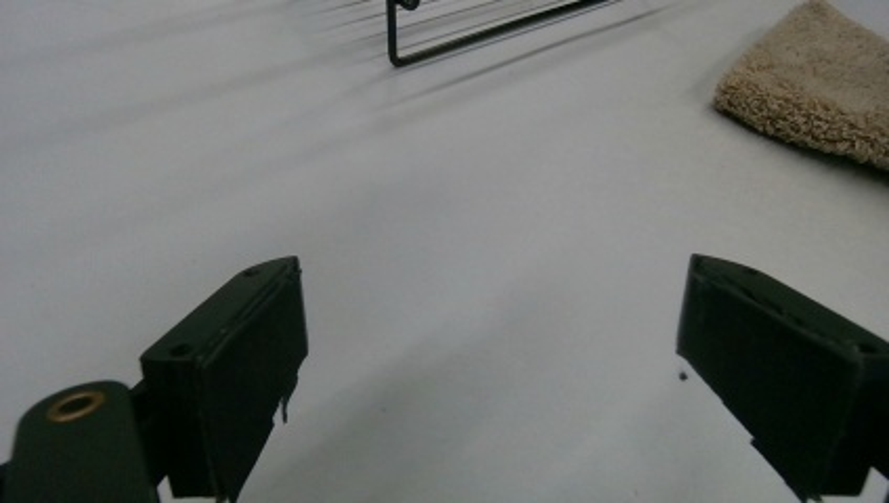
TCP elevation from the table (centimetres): 3.8
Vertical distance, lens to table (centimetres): 13.3
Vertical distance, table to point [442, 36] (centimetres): 0.0
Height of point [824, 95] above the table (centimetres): 1.6
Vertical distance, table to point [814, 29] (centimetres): 2.0
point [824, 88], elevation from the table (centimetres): 1.6
